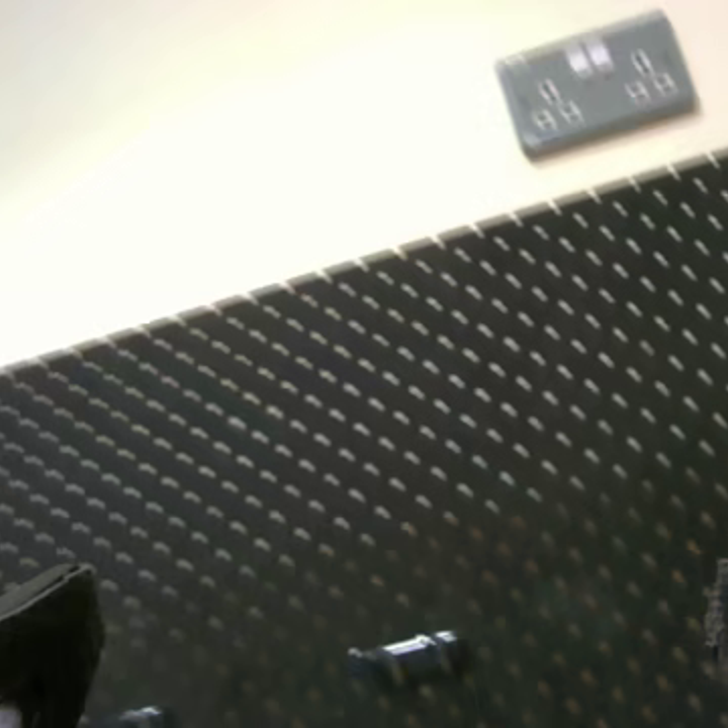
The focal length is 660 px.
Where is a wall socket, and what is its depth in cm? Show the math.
Location: (595, 81)
Edge pixels: (510, 111), (682, 59)
Size in the image = sqrt((682 - 510)**2 + (111 - 59)**2) = 180 px
Actual size ~ 12.1 cm
Distance from the camera = focal length * actual size / size in the image = 660 * 12.1 / 180 = 44.4 cm
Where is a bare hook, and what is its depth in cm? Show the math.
Location: (407, 654)
Edge pixels: (357, 673), (462, 650)
Size in the image = sqrt((462 - 357)**2 + (673 - 650)**2) = 107 px
Actual size ~ 6.3 cm
Distance from the camera = focal length * actual size / size in the image = 660 * 6.3 / 107 = 38.9 cm
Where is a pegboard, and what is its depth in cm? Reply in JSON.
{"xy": [611, 405], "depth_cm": 39.9}
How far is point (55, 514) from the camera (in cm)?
42.7
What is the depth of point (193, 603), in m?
0.406
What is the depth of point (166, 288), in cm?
45.6
